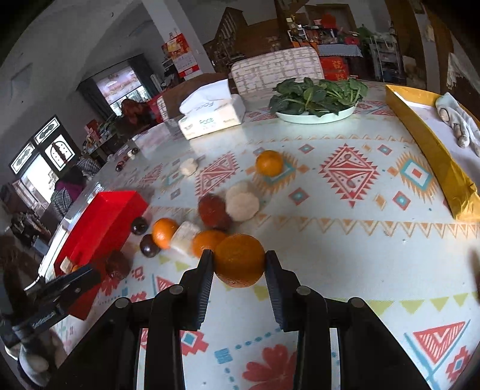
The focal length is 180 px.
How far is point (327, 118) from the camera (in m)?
0.24
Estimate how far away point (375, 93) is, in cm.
27.5
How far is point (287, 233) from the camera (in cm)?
15.6
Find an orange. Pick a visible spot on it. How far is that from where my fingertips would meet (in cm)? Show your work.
Where the fingertips would meet: pixel (238, 258), depth: about 12.9 cm
Orange: pixel (239, 259), depth: about 10.3 cm
Forward = object depth - fingertip depth = 10.3 - 12.9 = -2.6 cm
Right of the fingertips: about 0.0 cm
Down from the fingertips: about -0.6 cm
Total distance = sqrt(forward^2 + right^2 + down^2) = sqrt((-2.6)^2 + 0.0^2 + (-0.6)^2) = 2.7 cm
